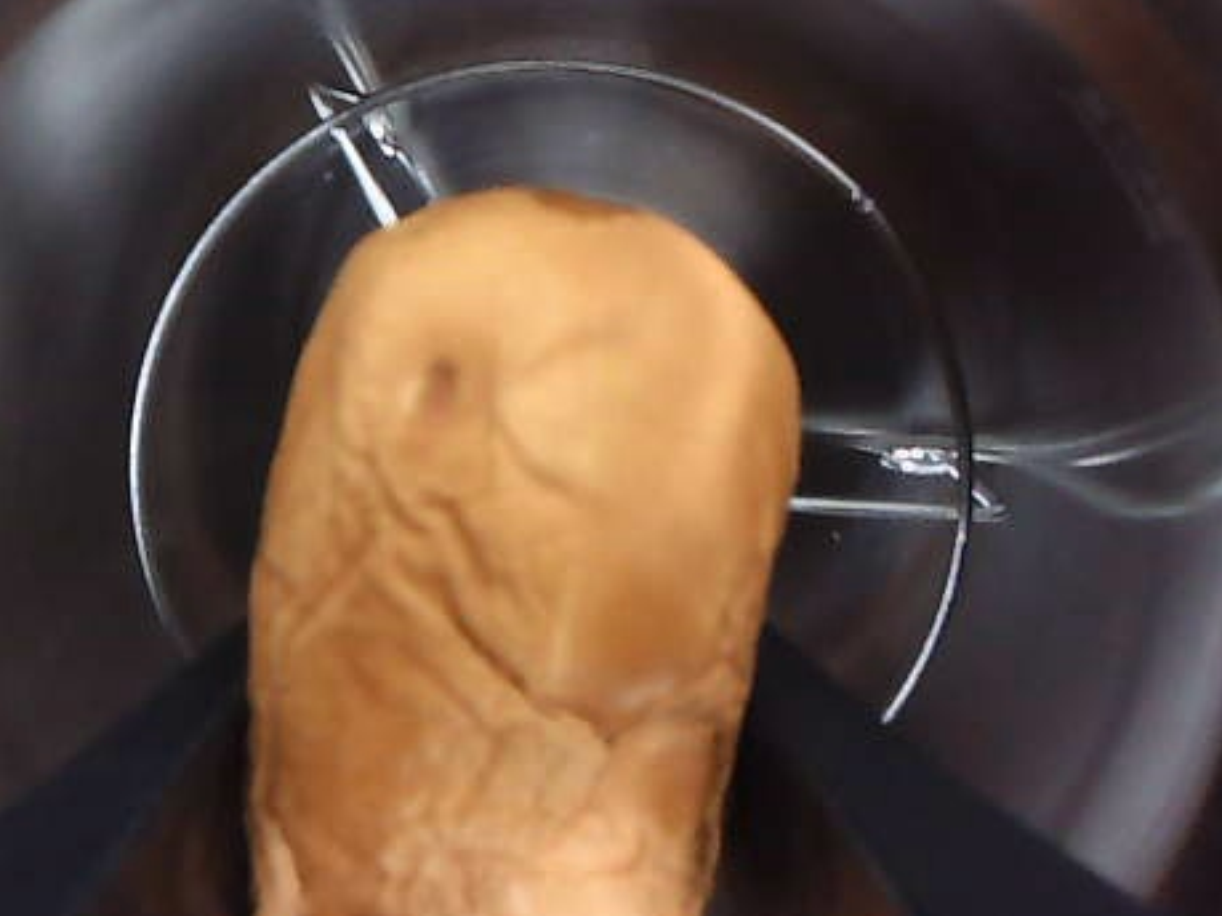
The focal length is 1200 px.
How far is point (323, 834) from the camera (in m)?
0.09
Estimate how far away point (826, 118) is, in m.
0.13
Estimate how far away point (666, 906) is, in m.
0.09
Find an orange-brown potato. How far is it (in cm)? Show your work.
Location: (515, 597)
Endpoints: (252, 570), (755, 661)
Size in the image = sqrt((755 - 252)**2 + (661 - 570)**2) = 511 px
Real size ~ 4.1 cm
Distance = focal length * real size / size in the image = 1200 * 4.1 / 511 = 9.6 cm
